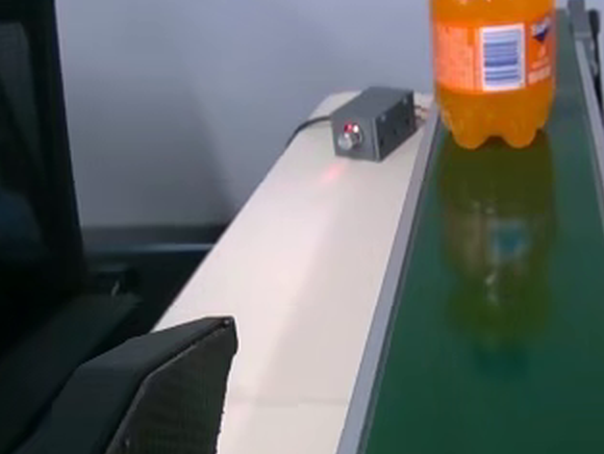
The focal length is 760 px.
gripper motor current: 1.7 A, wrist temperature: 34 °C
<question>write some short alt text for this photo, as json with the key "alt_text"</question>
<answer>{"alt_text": "an orange bottle on a shiny green surface, next to a white ledge with a small grey box showing a red light"}</answer>
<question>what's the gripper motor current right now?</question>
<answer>1.7 A</answer>
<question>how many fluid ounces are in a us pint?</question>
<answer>there are 16 us fluid ounces in a us pint.</answer>
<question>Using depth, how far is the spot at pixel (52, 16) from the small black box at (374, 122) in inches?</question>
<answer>14.2 inches</answer>
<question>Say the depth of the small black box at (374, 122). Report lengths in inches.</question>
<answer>23.7 inches</answer>
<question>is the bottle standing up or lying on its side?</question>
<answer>standing upright</answer>
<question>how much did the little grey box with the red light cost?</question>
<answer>i can't tell its price from a photo.</answer>
